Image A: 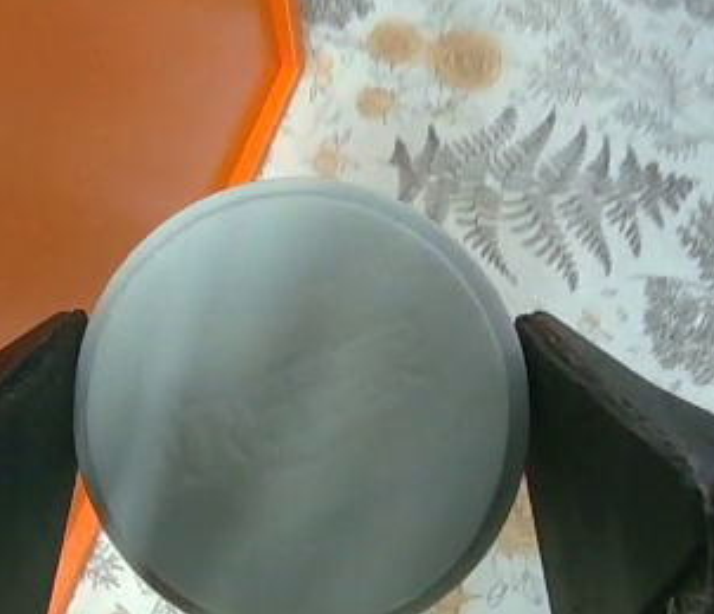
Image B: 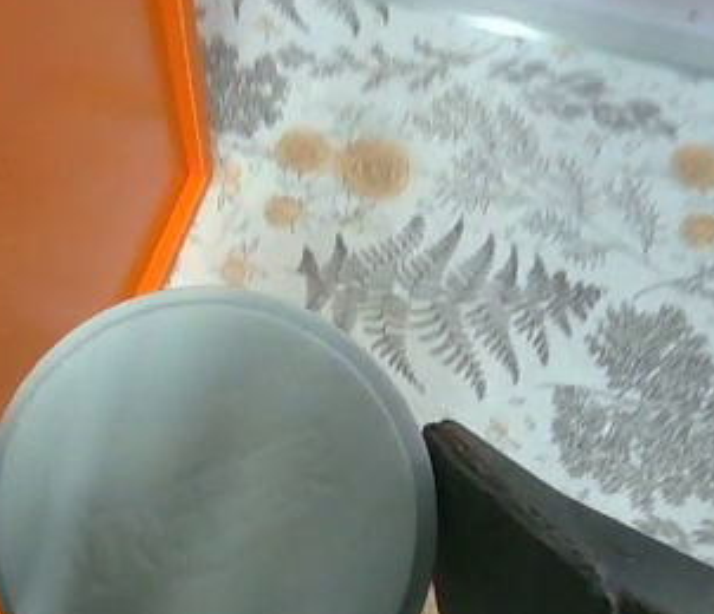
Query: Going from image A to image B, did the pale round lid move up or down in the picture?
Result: Down
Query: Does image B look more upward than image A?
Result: Yes
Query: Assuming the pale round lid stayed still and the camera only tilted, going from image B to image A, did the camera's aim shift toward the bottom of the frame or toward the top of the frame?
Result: Toward the bottom of the frame
